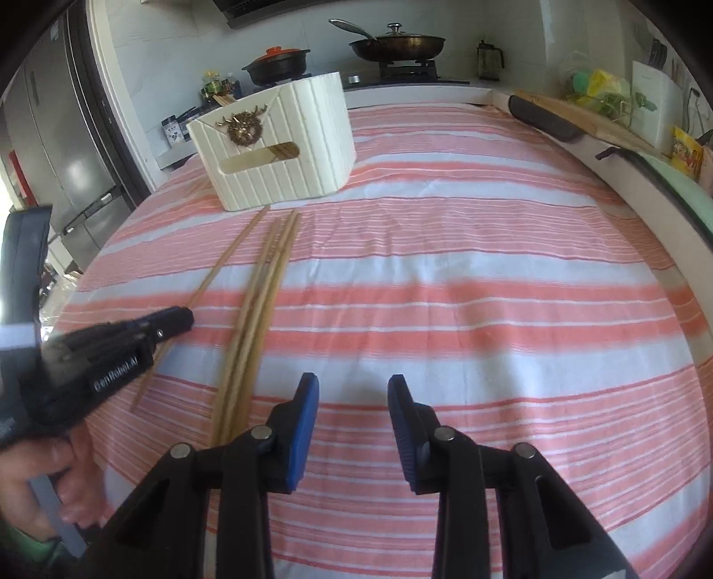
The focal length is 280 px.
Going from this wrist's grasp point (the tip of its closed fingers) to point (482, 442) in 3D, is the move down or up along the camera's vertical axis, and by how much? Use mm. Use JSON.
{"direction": "down", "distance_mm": 25}

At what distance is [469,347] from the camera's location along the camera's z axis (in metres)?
0.137

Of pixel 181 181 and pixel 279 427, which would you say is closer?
pixel 279 427

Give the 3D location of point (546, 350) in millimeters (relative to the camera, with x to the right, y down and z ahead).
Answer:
(108, 24, 124)

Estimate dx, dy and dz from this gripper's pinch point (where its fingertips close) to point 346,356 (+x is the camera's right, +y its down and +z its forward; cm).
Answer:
(-0.4, -1.0, 1.9)

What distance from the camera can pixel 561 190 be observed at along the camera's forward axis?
21.7cm

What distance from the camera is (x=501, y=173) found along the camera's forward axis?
0.812 ft

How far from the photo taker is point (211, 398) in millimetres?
143

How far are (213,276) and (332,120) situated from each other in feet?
0.609

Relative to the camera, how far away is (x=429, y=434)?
0.078 m

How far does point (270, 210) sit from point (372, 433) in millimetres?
241

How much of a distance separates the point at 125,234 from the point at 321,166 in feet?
1.335

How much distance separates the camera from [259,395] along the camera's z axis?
0.140 meters

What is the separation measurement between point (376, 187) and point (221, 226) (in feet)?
0.566

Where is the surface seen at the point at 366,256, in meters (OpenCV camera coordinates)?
(0.010, -0.038, 0.196)

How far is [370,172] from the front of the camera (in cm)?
28.1

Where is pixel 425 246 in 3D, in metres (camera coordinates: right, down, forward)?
(0.054, -0.045, 0.192)

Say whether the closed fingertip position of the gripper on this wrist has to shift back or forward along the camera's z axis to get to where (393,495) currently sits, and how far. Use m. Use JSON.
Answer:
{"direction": "back", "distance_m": 0.031}

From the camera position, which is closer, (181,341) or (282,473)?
(282,473)

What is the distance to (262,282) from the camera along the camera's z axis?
0.644 ft

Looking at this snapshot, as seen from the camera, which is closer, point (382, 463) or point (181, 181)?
point (382, 463)

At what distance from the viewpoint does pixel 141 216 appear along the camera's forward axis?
39.4 centimetres

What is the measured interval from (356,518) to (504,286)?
156 mm

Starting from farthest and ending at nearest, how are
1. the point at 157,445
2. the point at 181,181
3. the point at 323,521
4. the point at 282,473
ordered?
the point at 181,181
the point at 157,445
the point at 323,521
the point at 282,473

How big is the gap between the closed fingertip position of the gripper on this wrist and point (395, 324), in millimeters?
45

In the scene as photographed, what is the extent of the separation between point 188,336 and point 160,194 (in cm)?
48.6

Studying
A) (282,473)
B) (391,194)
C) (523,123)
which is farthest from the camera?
(523,123)
